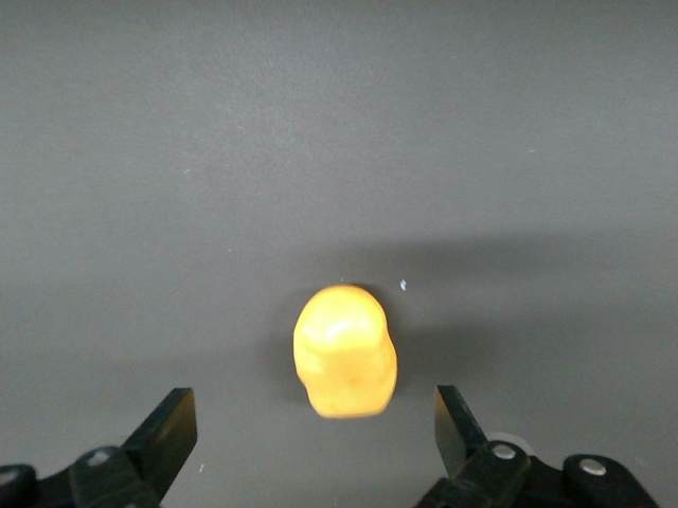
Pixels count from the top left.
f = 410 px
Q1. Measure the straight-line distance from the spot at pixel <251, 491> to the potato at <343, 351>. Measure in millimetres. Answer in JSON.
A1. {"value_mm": 159}

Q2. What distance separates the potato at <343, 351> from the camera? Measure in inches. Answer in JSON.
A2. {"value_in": 8.6}

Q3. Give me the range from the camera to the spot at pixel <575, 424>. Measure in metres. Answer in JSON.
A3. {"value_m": 0.285}

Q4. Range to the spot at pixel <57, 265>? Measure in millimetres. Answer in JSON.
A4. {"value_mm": 278}

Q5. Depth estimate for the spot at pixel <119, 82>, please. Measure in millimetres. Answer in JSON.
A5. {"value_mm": 261}

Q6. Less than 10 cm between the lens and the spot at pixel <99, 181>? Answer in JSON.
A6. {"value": false}

